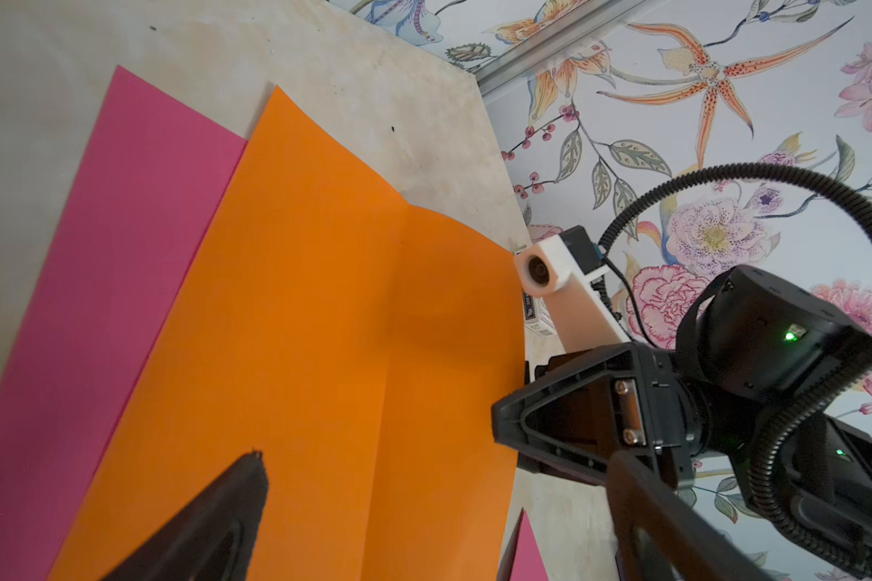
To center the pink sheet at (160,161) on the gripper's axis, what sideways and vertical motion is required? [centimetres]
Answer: Left 10.2 centimetres; up 5.9 centimetres
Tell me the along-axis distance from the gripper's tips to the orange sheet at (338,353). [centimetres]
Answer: About 8.1 centimetres
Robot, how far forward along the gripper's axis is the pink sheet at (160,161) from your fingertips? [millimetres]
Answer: About 74 millimetres
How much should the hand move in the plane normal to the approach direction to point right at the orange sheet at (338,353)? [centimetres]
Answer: Left 4.9 centimetres; down 2.9 centimetres
